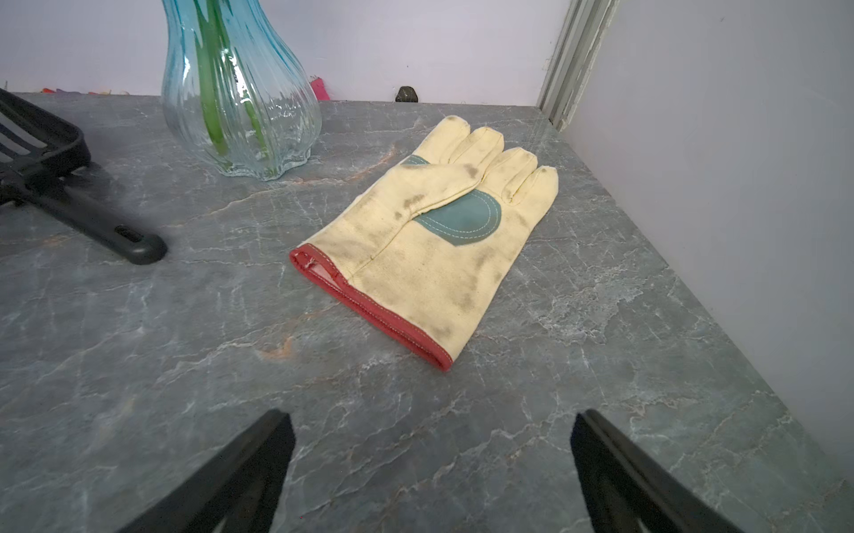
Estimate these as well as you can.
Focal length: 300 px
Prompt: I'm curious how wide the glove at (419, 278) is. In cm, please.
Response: 12.3

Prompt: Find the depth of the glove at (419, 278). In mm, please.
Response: 197

